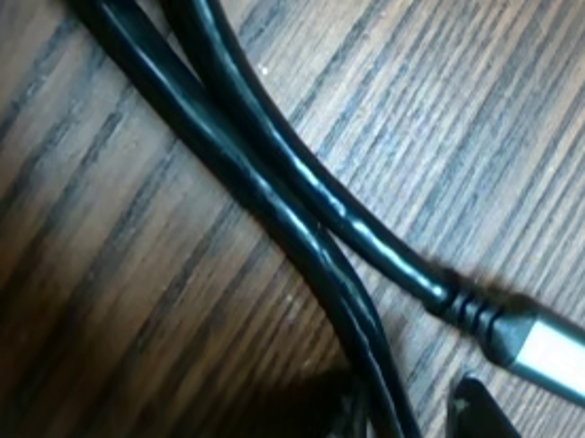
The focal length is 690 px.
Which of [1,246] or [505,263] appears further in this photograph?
[505,263]

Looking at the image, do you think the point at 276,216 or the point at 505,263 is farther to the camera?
the point at 505,263

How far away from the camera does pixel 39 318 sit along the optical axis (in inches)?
2.99

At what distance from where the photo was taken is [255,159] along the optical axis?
7.8 centimetres

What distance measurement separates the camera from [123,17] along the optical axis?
67mm

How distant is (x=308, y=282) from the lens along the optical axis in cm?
8.8

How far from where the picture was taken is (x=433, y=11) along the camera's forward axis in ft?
0.271

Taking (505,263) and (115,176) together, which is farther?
(505,263)

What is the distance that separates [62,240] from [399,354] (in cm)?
4.9

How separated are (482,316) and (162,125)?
55 mm

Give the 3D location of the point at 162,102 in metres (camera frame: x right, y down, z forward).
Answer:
(-0.013, -0.012, 0.072)

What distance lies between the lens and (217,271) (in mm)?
82

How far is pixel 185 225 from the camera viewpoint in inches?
3.10

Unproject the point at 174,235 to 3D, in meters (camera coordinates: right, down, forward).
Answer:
(-0.012, 0.002, 0.079)

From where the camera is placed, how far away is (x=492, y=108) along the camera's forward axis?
92mm

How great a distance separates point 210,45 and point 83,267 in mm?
26

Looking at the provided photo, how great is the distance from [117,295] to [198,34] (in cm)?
2.9

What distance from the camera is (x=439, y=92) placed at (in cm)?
8.8

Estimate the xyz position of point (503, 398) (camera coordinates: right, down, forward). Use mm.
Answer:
(36, 30, 114)

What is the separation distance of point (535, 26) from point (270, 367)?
58 millimetres

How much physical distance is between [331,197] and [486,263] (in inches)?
1.28
